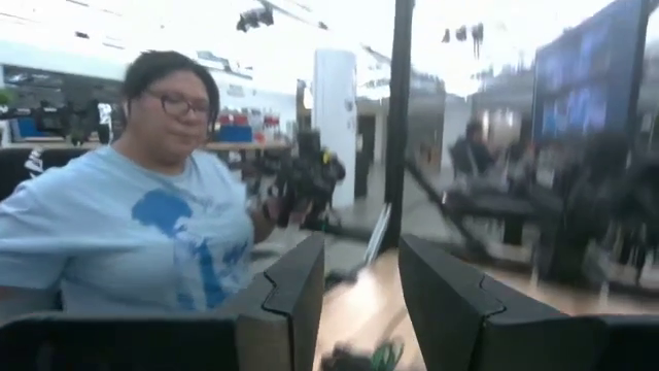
Give me the direct distance from the spot at (245, 301) to the spot at (346, 33). Use m.
5.0 meters
Is the spot at (286, 34) more than 2.1 meters from where the picture was taken? Yes or no?
yes
What's the distance to the spot at (346, 33) from the camera position? Use m.
4.6 meters
